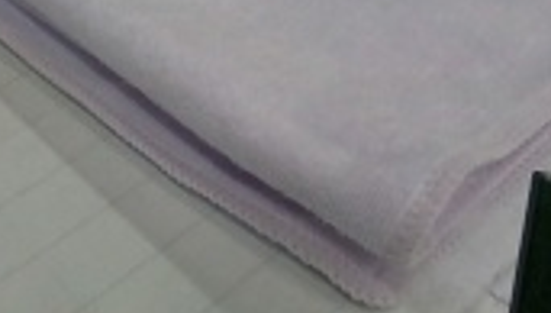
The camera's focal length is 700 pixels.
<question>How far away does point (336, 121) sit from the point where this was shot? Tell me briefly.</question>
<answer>Looks like 7.5in.</answer>
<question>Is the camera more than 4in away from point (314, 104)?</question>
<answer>Yes.</answer>
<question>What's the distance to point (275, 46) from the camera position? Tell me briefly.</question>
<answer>Its depth is about 8.3in.</answer>
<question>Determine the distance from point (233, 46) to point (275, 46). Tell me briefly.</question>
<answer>roughly 0.5in</answer>
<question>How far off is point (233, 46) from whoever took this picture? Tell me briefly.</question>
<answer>Depth: 8.3in.</answer>
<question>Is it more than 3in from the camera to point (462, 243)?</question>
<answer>Yes.</answer>
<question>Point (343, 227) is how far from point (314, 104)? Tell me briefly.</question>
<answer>The distance is about 2.1in.</answer>
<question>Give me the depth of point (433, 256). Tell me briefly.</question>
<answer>I'd say 6.6in.</answer>
